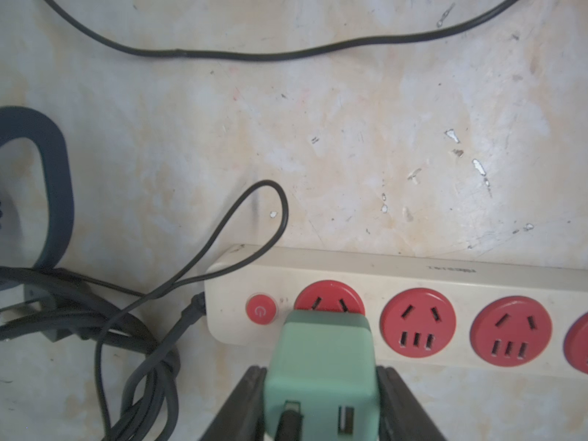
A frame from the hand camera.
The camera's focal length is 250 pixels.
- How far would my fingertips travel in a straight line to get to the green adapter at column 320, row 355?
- 1.2 cm
